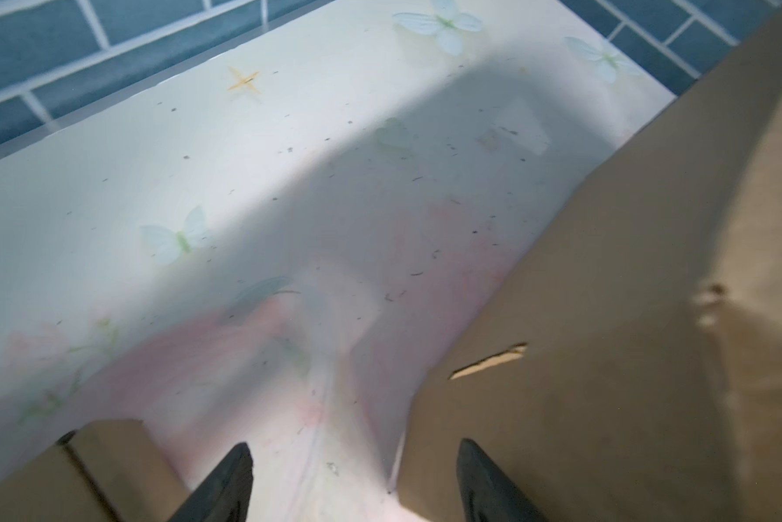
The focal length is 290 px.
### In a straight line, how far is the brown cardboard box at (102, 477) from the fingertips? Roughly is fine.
About 0.10 m straight-line.

